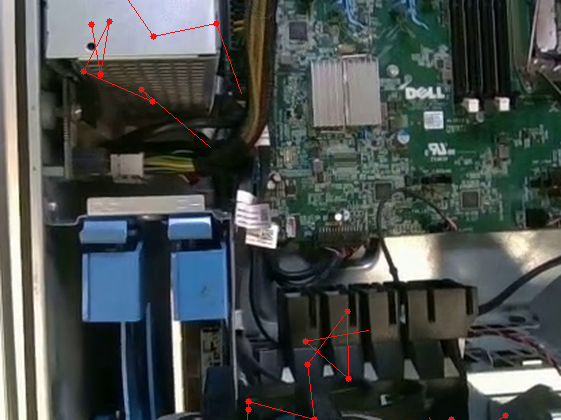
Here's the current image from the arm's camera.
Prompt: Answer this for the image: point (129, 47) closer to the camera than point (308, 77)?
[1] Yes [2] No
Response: 1

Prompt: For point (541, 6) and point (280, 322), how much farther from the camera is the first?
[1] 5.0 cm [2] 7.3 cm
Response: 2

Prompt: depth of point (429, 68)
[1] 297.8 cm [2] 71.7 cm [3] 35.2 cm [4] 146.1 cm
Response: 3

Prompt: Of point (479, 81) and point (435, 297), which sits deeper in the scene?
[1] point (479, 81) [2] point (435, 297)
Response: 1

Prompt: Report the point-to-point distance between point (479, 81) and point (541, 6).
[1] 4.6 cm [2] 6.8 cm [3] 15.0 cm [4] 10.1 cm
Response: 2

